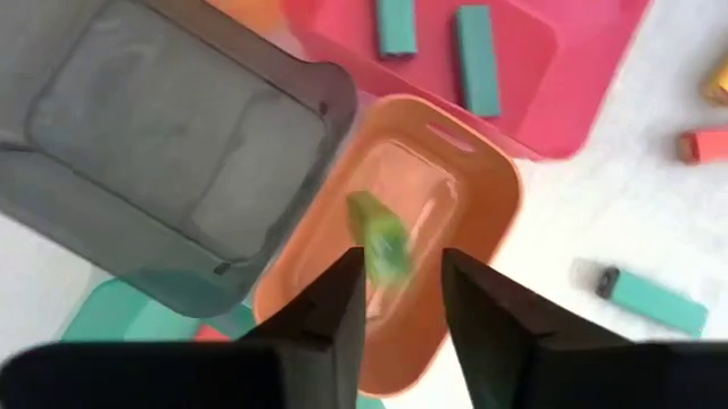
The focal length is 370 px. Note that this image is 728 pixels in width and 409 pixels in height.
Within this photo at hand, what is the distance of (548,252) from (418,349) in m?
0.133

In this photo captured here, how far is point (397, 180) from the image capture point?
0.264 metres

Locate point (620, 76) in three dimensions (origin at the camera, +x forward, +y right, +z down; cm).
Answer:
(28.6, 20.1, -10.1)

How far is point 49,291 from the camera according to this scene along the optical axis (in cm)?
24.2

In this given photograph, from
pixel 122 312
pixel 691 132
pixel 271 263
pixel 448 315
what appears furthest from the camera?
pixel 691 132

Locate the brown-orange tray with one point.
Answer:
[456, 227]

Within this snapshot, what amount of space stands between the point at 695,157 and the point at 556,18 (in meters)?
0.149

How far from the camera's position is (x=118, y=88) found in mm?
247

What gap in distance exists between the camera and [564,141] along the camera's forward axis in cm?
22.2

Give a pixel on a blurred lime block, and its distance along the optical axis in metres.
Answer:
(379, 241), 0.245 metres

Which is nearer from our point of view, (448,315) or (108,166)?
(448,315)

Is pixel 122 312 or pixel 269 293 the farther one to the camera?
pixel 122 312

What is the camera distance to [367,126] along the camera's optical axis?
21.9 cm

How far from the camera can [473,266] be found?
90 millimetres

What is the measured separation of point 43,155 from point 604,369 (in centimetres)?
31.3

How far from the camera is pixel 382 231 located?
0.245 m

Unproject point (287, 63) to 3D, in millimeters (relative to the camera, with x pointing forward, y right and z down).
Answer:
(258, -54, -100)

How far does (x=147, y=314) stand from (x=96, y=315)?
0.171ft

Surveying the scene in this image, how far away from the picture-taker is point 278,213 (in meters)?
0.257
